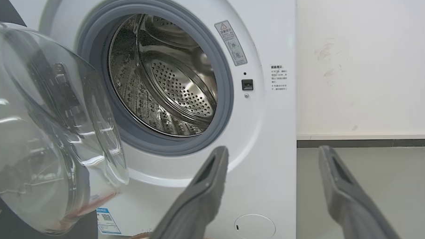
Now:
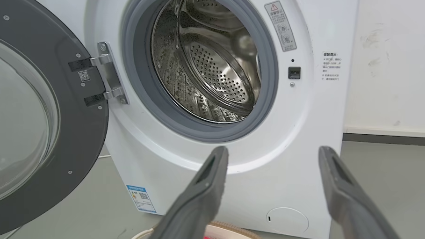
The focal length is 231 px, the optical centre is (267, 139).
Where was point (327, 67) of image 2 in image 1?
[276, 78]
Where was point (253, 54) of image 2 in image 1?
[213, 70]
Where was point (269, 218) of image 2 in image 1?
[236, 227]
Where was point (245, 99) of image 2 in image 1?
[210, 113]
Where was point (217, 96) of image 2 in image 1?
[181, 111]
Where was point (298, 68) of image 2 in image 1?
[250, 81]
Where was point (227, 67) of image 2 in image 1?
[190, 82]
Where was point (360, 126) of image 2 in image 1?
[322, 132]
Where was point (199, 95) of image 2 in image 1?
[163, 111]
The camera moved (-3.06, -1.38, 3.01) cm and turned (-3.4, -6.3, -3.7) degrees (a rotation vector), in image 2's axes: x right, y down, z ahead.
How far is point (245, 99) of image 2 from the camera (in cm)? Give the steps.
Match in image 1: (210, 113)
Lens distortion: small
Without the rotation = (210, 113) rotated by (3.4, 6.3, 3.7) degrees = (238, 97)
Disparity in x = 238 − 245 = -7 px, too small to triangulate
Depth by eye ≈ 89.1 cm
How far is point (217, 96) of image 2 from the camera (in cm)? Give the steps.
Match in image 1: (181, 111)
Lens distortion: small
Without the rotation = (181, 111) rotated by (3.4, 6.3, 3.7) degrees = (211, 94)
Disparity in x = 211 − 217 = -6 px, too small to triangulate
Depth by eye ≈ 87.1 cm
